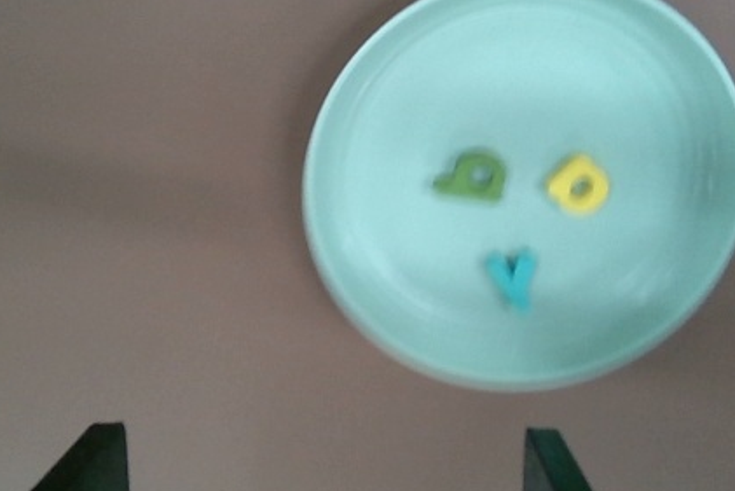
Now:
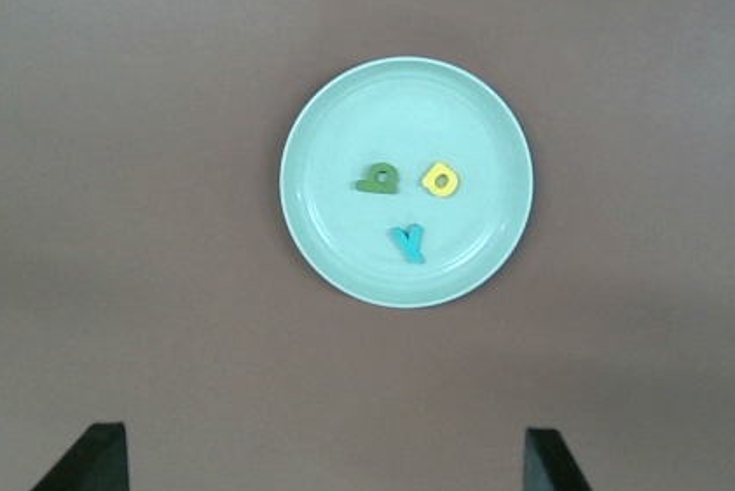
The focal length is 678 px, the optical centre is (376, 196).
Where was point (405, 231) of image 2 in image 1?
[509, 262]
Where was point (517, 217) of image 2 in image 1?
[702, 260]
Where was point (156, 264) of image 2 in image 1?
[101, 283]
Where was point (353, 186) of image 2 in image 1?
[428, 183]
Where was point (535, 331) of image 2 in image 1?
[690, 414]
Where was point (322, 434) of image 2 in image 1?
out of view
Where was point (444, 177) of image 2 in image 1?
[586, 180]
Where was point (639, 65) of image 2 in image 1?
out of view
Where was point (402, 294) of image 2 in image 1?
[493, 357]
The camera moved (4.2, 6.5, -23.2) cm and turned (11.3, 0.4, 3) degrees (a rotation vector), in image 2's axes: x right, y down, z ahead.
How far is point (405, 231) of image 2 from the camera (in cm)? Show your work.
In image 1: (509, 262)
Lens distortion: small
With the camera's turn undone = (509, 262) rotated by (-11.3, -0.4, -3) degrees = (516, 394)
Disparity in y = 394 − 231 = 163 px
Pixels from centre = 394 − 196 = 198 px
Depth = (focal length × move down − pixels from centre × move ahead) ÷ disparity = (678 × 6.5 − 198 × (-23.2)) ÷ 163 = (4407 − (-4593.6)) ÷ 163 = 9000.6 ÷ 163 = 55.2 cm
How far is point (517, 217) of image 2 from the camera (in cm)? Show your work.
In image 1: (702, 260)
Lens distortion: small
With the camera's turn undone = (702, 260) rotated by (-11.3, -0.4, -3) degrees = (715, 381)
Disparity in x = 715 − 517 = 198 px
Pixels from centre = 715 − 376 = 339 px
Depth = (focal length × move right − pixels from centre × move ahead) ÷ disparity = (678 × 4.2 − 339 × (-23.2)) ÷ 198 = (2847.6 − (-7864.8)) ÷ 198 = 10712.4 ÷ 198 = 54.1 cm
